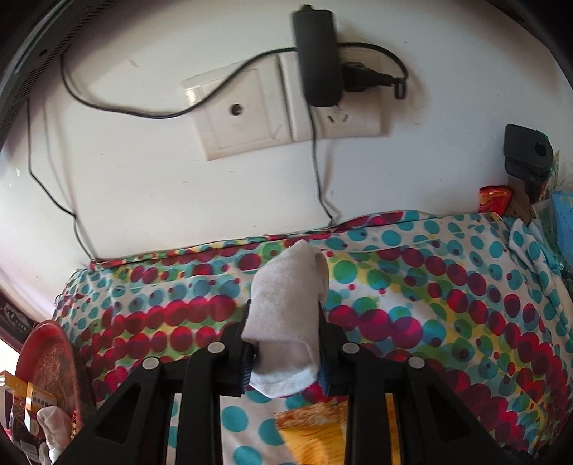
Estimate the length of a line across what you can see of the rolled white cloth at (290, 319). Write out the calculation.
Real span ~ 3.1 cm
Edge pixels: (248, 315), (319, 322)
Span in the image = sqrt((319 - 248)**2 + (322 - 315)**2) = 71 px
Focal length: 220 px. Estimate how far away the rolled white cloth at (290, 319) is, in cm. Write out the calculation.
Depth = focal length * real span / span in the image = 220 * 3.1 / 71 = 9.6 cm
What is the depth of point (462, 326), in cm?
14.9
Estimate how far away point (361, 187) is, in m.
0.230
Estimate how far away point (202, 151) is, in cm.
19.1
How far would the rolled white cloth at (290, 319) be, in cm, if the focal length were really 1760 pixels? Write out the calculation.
Depth = focal length * real span / span in the image = 1760 * 3.1 / 71 = 76.8 cm
